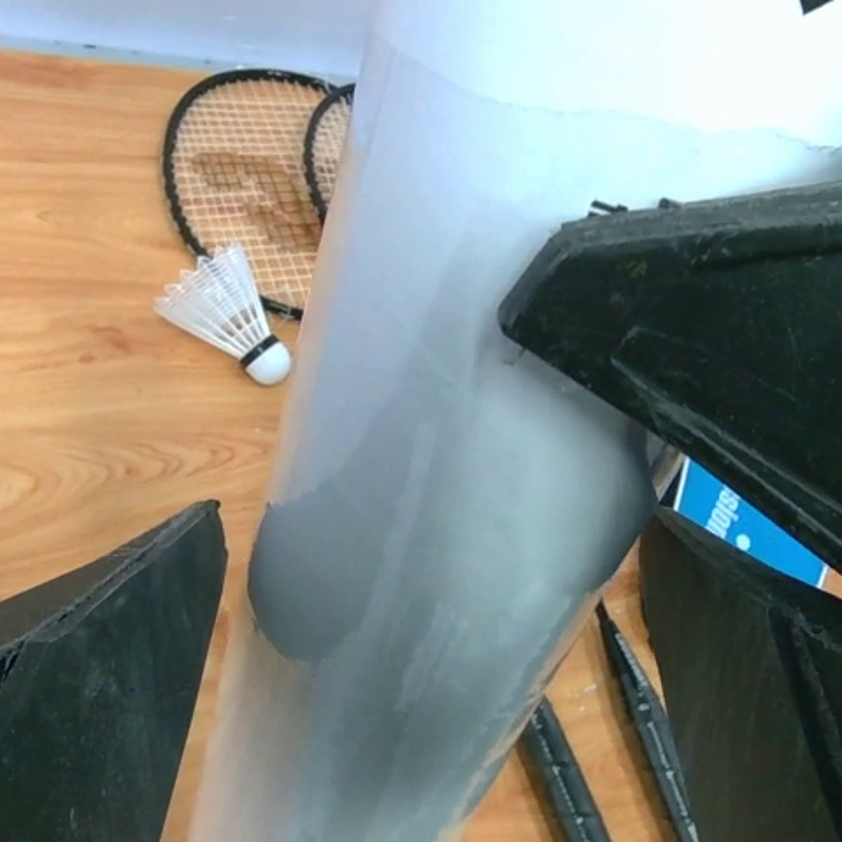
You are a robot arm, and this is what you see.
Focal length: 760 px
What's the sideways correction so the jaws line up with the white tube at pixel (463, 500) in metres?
0.005 metres right.
